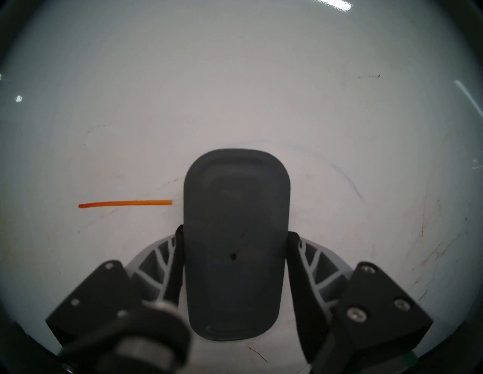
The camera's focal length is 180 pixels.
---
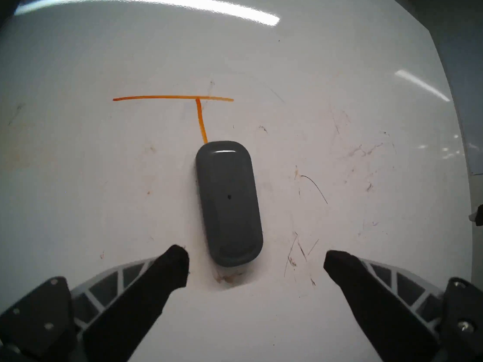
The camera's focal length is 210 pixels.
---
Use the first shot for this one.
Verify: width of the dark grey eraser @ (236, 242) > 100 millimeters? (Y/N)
N
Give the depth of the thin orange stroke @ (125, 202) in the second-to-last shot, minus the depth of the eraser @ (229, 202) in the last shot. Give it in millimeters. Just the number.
-97
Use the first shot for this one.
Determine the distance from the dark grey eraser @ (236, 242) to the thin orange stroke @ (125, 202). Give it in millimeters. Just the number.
72
